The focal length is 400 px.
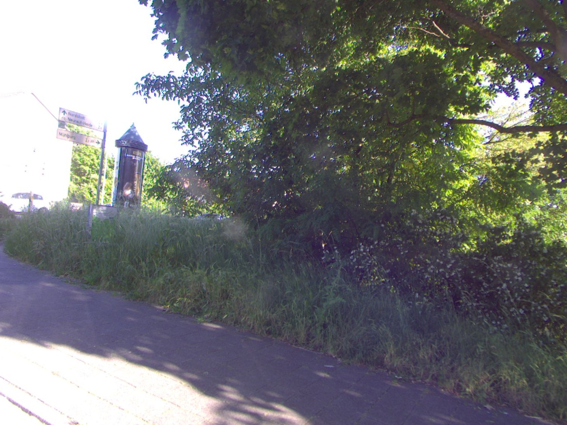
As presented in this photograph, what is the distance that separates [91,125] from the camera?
8690 millimetres

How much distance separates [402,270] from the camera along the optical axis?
7.35 m

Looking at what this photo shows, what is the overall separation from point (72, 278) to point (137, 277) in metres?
1.43

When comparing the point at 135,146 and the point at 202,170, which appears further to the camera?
the point at 135,146

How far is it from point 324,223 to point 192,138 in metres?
4.82

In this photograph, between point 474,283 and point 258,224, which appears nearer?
point 474,283

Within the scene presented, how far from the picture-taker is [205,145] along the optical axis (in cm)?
1084

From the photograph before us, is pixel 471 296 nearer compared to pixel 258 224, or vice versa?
pixel 471 296

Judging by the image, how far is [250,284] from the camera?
633 cm

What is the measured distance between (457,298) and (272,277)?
339 cm

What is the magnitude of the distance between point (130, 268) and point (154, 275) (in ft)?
1.34

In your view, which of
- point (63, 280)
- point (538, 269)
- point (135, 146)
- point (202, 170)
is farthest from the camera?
point (135, 146)

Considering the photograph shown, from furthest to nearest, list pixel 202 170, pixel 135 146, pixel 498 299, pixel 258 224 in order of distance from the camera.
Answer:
pixel 135 146, pixel 202 170, pixel 258 224, pixel 498 299

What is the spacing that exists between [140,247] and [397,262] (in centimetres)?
480

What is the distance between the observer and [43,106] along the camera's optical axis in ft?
127

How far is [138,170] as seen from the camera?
72.0 ft

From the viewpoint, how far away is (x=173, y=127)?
1147cm

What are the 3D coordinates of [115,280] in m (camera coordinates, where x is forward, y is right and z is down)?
(6.83, -2.88, 1.13)

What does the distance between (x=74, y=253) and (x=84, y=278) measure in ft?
2.80

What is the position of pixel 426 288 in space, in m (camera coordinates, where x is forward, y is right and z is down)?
(7.41, 2.64, 1.36)

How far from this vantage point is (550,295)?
5960 mm

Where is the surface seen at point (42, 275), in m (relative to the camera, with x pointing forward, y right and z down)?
(7.23, -4.37, 1.09)

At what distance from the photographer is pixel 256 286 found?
19.0 feet
